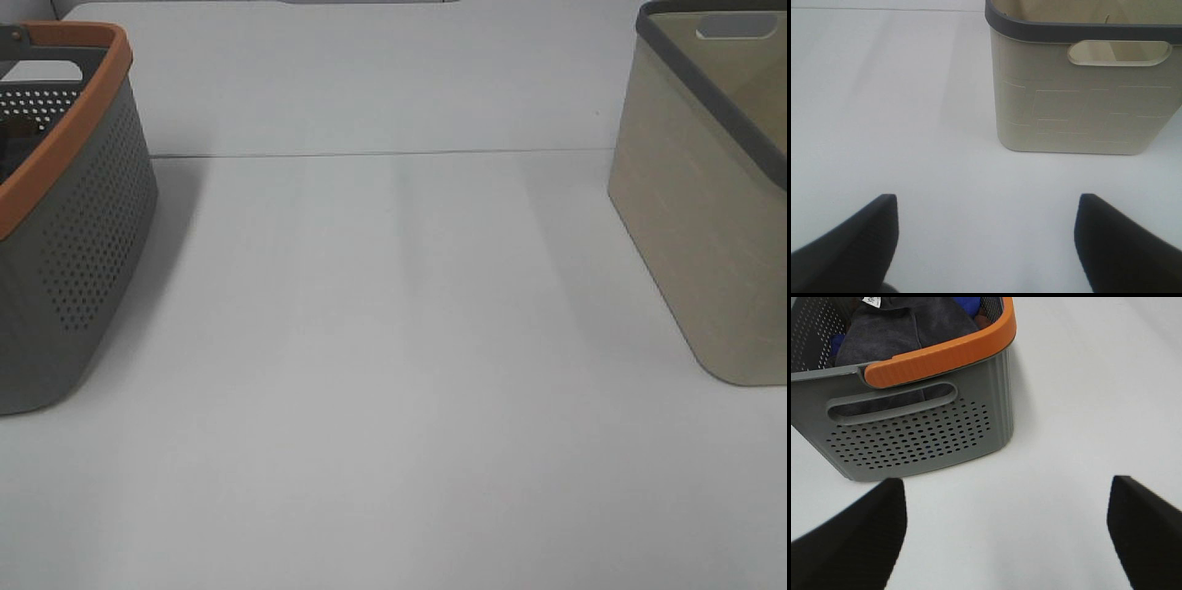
Question: Say the move that gets the fingers lined up with the towel @ (907, 329).
Answer: 13.9 centimeters to the left, then 1.2 centimeters up.

Question: Work out how far the gripper fingertips are from the grey basket @ (927, 438).
Answer: 26.5 centimeters.

Question: How far does the hand need to go straight ahead to be even with the towel @ (907, 329)?
Answer: 40.1 centimeters.

